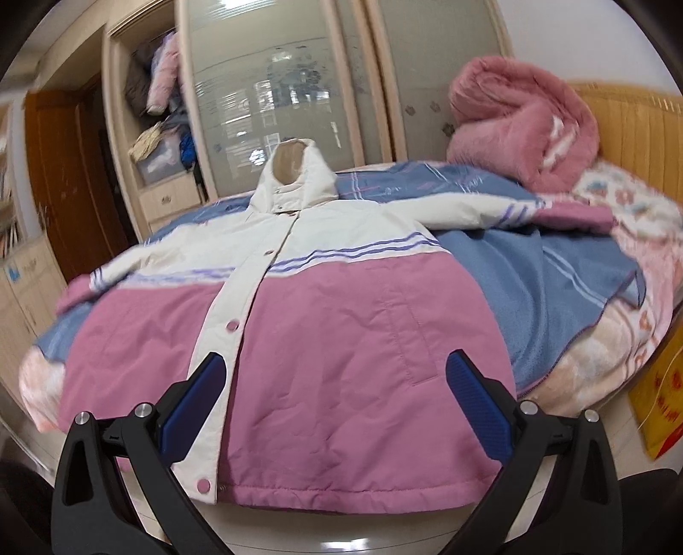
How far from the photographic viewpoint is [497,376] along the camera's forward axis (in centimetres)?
17.3

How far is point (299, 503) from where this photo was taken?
147 mm

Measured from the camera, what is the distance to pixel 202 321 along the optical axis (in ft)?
0.874

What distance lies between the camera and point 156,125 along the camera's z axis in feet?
3.500

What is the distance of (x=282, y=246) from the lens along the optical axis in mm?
415

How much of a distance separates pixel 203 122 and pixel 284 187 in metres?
0.908

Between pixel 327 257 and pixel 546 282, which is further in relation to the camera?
pixel 327 257

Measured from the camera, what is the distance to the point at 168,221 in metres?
1.325

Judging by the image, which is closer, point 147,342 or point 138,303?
point 147,342

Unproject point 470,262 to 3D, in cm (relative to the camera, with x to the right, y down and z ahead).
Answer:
(15.9, -1.9, 28.7)

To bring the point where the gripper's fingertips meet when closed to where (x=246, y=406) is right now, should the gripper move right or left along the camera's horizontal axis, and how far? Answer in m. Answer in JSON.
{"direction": "left", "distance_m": 0.078}

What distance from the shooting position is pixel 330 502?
5.69 inches

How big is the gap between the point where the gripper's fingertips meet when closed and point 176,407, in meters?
0.083

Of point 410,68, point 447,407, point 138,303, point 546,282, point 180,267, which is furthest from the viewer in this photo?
point 410,68

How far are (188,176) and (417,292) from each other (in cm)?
144.3

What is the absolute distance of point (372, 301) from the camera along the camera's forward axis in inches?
9.80

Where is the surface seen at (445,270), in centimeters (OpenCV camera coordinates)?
(11.7, -0.9, 26.7)

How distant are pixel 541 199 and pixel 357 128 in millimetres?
931

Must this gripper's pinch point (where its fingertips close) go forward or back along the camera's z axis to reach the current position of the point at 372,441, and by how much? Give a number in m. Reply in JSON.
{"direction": "forward", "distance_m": 0.038}

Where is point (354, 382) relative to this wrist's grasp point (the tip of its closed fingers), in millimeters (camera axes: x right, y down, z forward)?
(13, 46, 69)

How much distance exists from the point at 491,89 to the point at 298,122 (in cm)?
87.9

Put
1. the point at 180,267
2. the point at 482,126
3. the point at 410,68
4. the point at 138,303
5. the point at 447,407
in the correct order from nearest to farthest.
the point at 447,407, the point at 138,303, the point at 180,267, the point at 482,126, the point at 410,68

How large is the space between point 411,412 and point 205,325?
0.225 metres

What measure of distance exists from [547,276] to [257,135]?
4.235 ft

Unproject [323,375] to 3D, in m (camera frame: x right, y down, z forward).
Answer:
(-0.011, 0.079, 0.205)

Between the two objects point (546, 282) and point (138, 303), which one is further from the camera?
point (138, 303)

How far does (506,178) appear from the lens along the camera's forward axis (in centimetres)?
64.2
